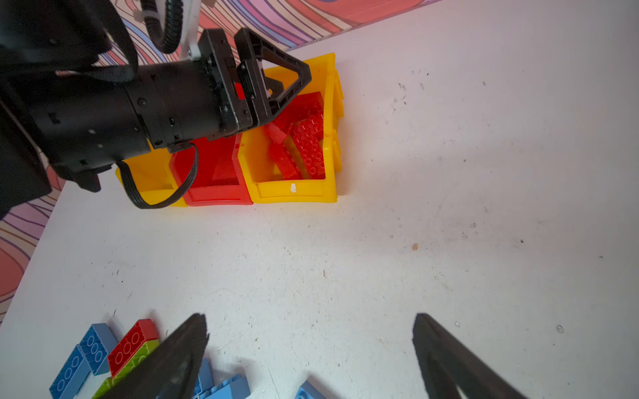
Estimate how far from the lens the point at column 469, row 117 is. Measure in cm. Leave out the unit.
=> 28.7
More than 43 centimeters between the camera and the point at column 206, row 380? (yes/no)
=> No
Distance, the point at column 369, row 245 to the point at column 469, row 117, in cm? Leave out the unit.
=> 20.1
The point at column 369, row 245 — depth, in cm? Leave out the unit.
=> 27.2
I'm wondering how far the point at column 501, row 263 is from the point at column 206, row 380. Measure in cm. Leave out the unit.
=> 34.9
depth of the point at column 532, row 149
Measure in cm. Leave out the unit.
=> 25.0
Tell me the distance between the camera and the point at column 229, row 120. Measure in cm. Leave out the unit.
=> 17.6
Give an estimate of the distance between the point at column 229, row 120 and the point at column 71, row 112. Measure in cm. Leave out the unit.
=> 9.1
